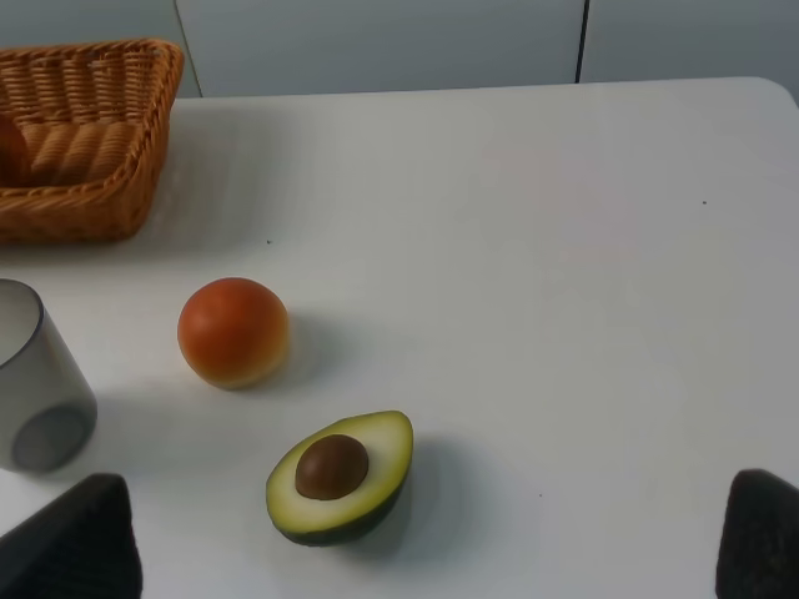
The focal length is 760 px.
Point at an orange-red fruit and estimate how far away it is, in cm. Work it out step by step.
Pixel: (234, 321)
Opposite edges: (177, 333), (287, 333)
Size in the image = 287 - 177 = 110 px
Actual size ≈ 6.1 cm
Distance from the camera = focal length · actual size / size in the image = 760 · 6.1 / 110 = 42.1 cm
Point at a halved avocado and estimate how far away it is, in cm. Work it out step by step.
Pixel: (317, 523)
Opposite edges: (271, 517), (412, 447)
Size in the image = √((412 - 271)² + (517 - 447)²) = 157 px
Actual size ≈ 7.6 cm
Distance from the camera = focal length · actual size / size in the image = 760 · 7.6 / 157 = 36.8 cm
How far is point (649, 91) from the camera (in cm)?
65.0
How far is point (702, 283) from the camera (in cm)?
50.0
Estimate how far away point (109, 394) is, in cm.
45.3
